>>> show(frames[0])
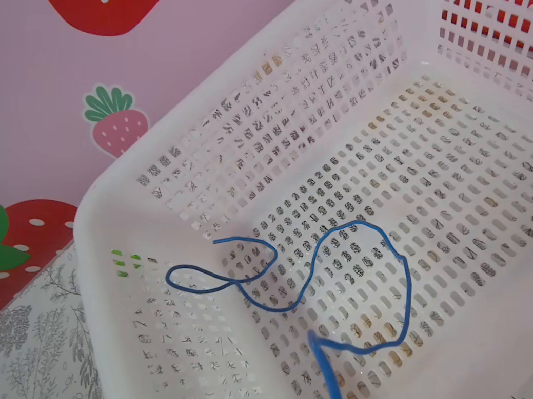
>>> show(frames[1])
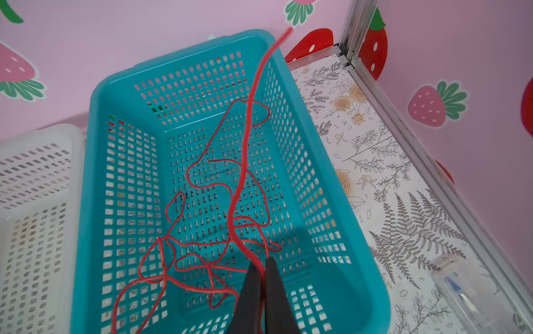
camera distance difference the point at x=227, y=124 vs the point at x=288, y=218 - 2.5 inches.
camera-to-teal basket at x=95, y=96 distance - 9.9 inches.
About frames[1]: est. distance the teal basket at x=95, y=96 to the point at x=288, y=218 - 12.2 inches.
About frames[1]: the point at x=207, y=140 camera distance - 13.0 inches.
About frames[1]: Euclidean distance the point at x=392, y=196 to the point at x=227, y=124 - 11.1 inches.
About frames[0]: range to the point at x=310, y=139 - 12.6 inches.
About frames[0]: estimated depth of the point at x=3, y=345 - 16.6 inches.
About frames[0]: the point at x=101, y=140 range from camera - 19.0 inches.
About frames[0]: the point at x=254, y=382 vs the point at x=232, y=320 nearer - The point at x=254, y=382.
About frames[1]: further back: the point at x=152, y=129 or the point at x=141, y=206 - The point at x=152, y=129.
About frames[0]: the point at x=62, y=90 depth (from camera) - 17.2 inches.
